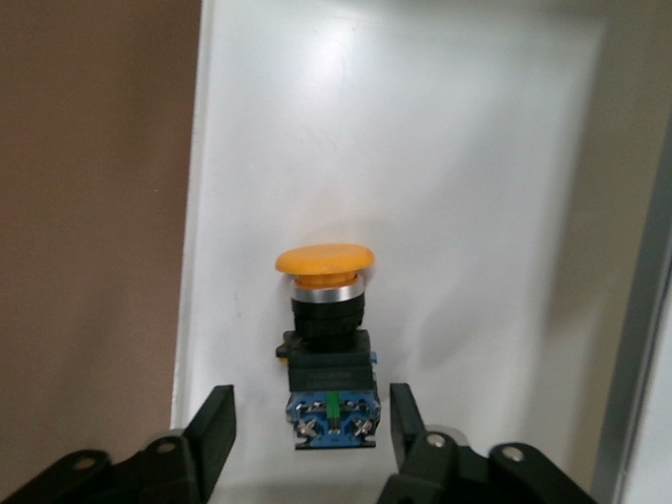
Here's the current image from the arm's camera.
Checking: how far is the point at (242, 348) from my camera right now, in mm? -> ~213 millimetres.
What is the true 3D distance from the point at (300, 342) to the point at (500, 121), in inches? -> ~5.5 inches.
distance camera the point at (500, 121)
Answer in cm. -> ~19.3 centimetres.
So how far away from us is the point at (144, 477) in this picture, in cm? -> ~9.9 centimetres.
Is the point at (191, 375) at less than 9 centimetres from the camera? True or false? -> False.
